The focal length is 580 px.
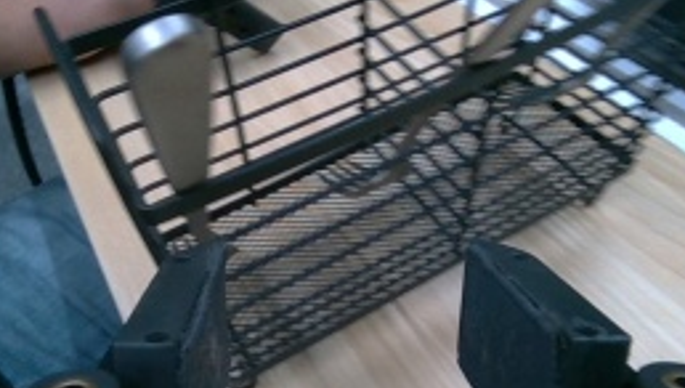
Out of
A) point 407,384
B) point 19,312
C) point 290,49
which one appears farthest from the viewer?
point 290,49

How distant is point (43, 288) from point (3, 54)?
0.15 m

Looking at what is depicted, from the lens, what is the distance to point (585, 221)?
0.927 ft

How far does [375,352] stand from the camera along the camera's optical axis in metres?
0.24

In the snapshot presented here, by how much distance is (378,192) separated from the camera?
29.6 cm

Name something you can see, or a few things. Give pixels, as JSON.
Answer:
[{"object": "basket", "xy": [426, 176]}, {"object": "metal handle", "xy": [171, 86]}]

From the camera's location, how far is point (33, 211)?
15.55 inches

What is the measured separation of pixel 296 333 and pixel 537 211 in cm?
13.1

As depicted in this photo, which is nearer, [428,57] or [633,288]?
[633,288]

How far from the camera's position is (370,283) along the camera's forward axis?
0.862 ft

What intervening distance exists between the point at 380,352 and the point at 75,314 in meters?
0.21

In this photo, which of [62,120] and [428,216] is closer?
[428,216]

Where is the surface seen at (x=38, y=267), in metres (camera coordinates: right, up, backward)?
(-0.198, -0.047, -0.358)

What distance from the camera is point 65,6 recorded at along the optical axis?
1.169 feet

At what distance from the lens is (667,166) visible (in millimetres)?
303

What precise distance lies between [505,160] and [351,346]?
5.03 inches

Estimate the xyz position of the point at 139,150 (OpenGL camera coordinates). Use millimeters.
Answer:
(-119, 25, -334)

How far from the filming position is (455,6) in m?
0.41
